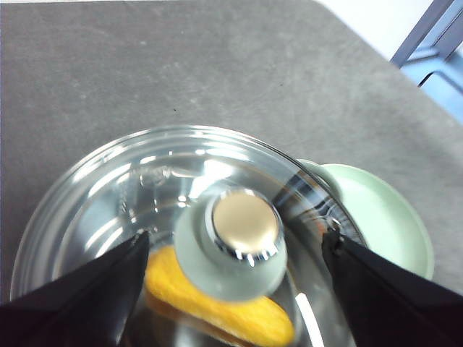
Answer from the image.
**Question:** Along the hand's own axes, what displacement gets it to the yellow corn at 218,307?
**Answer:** Measured from the fingertips in the gripper frame, the yellow corn at 218,307 lies 1.5cm to the left, 12.0cm down and 9.4cm forward.

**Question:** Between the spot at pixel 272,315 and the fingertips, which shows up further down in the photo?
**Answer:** In the photo, the spot at pixel 272,315 appears further down.

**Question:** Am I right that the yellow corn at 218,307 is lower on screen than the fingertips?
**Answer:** Yes.

